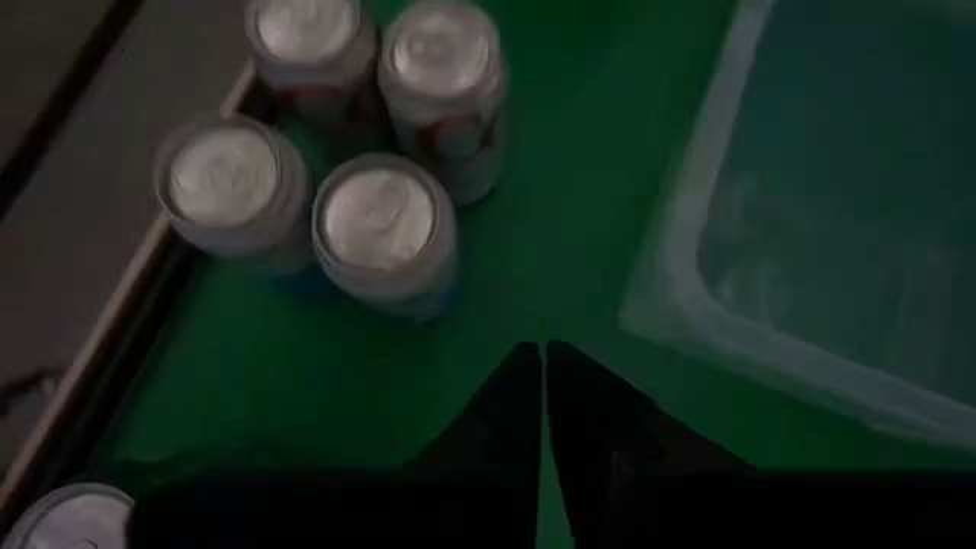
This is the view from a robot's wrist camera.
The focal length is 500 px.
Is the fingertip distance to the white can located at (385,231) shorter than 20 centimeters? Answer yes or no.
yes
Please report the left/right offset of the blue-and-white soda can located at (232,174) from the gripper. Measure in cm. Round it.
12 centimeters to the left
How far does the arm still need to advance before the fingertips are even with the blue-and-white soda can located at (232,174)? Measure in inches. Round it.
roughly 5 inches
